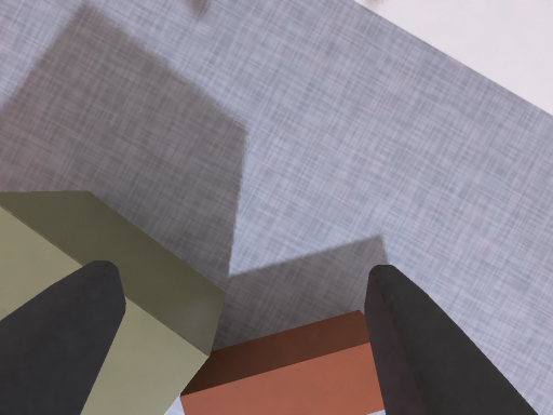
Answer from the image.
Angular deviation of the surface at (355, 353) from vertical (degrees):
89
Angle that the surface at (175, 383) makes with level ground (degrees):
0
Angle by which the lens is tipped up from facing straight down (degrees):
5
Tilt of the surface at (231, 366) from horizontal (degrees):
90
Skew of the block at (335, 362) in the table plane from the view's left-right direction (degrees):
15
